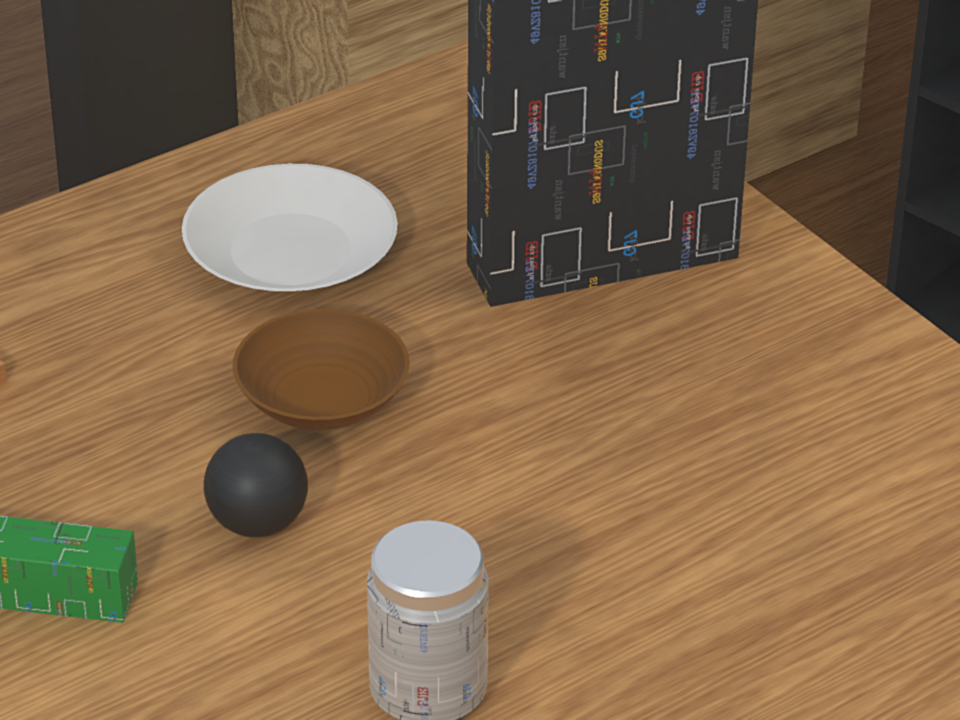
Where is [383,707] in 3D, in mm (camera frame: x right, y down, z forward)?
(-58, 208, 1796)

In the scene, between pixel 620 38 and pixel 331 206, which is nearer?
pixel 620 38

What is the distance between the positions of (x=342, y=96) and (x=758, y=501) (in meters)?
0.551

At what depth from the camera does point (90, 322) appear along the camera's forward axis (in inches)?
82.58

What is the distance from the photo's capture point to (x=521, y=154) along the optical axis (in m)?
2.039

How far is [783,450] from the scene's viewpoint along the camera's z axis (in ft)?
6.548

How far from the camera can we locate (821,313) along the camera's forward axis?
2.112 m

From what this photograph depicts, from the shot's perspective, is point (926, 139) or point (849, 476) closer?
point (849, 476)

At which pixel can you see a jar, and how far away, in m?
[427,622], 1.736 m

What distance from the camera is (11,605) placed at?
6.126ft

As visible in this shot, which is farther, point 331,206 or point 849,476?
point 331,206

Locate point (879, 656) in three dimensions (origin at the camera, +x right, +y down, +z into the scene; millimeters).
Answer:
(246, 182, 1845)

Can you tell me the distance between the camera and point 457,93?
2.324 meters

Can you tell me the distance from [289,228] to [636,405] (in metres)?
0.312

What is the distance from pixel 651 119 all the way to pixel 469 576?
44.9 centimetres

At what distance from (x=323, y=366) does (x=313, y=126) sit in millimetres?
297

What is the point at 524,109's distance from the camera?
201.7 centimetres

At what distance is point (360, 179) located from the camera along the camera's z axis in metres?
2.192

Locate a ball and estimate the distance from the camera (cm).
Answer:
(255,485), 188.1 cm
